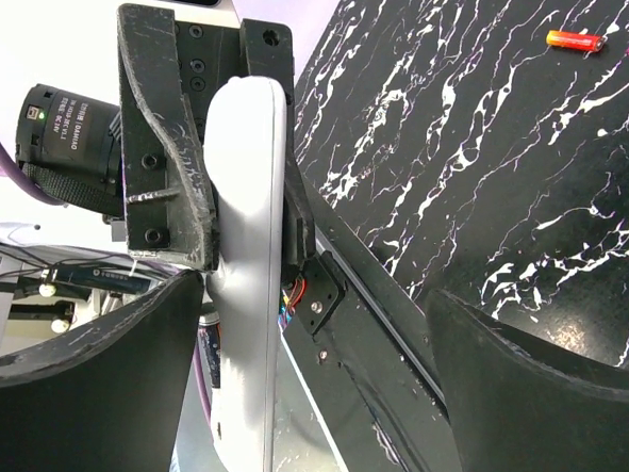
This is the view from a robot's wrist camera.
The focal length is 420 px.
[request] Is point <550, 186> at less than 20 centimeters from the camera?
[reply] no
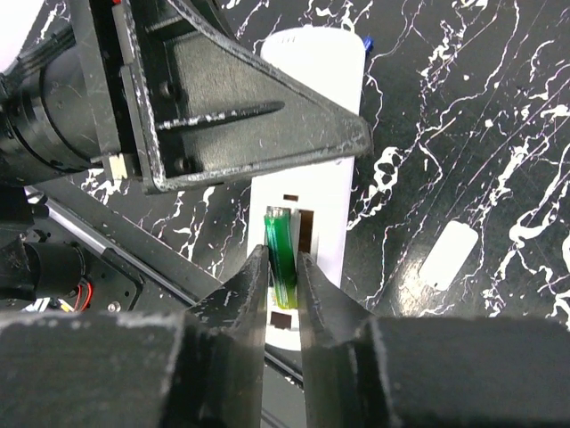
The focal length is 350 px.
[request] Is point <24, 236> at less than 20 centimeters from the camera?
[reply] no
